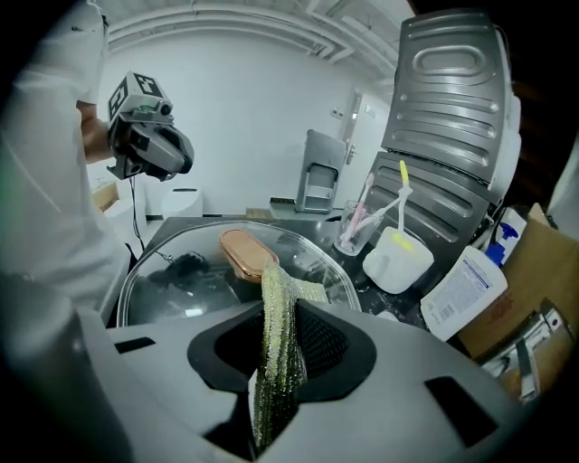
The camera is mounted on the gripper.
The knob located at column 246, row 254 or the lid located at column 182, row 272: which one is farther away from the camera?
the lid

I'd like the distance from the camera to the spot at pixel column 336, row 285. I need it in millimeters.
195 mm

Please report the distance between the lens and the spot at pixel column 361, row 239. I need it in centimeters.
26.1 cm

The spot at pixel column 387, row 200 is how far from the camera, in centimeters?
51.1 cm

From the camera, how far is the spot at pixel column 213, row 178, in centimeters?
159.8 cm

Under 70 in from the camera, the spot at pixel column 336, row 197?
no

